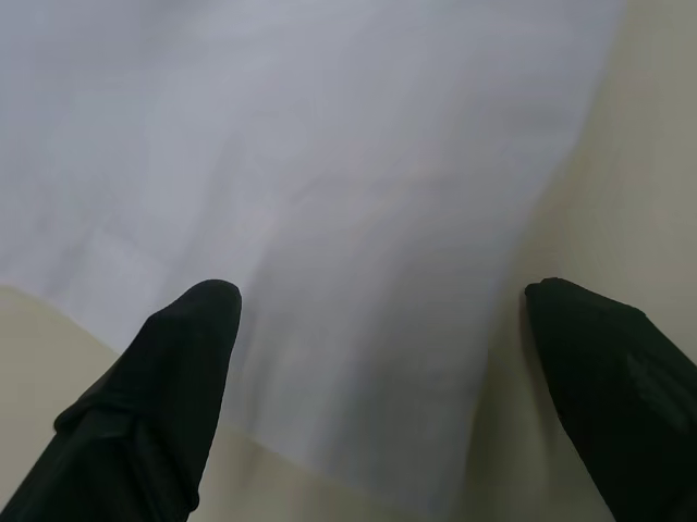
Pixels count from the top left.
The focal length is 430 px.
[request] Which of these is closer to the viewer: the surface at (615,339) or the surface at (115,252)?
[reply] The surface at (615,339) is nearer the lens.
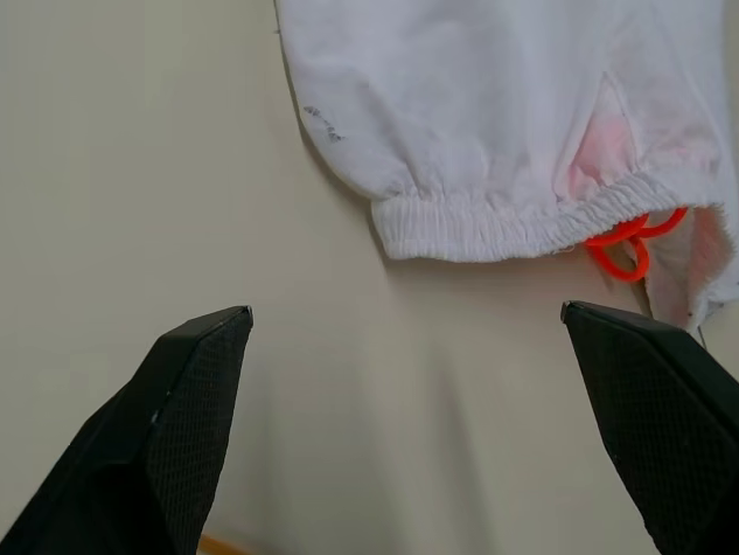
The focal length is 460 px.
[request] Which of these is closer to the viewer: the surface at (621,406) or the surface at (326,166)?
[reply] The surface at (621,406) is nearer the lens.
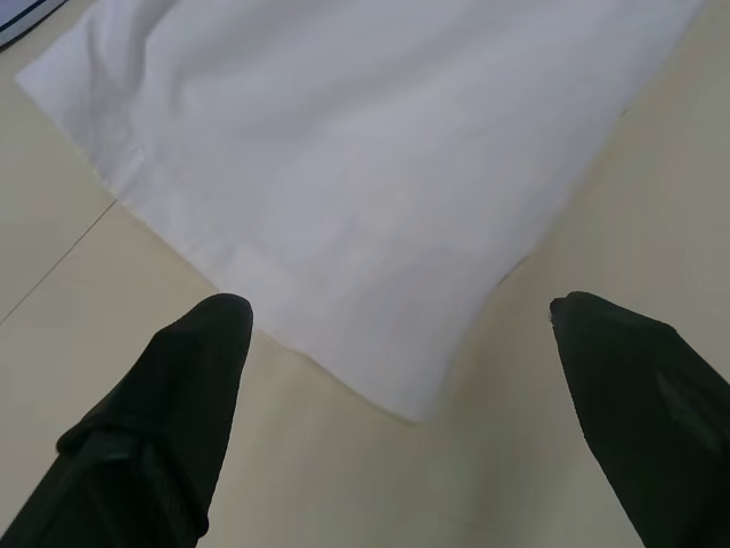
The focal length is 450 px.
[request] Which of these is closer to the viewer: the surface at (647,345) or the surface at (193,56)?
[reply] The surface at (647,345) is nearer the lens.
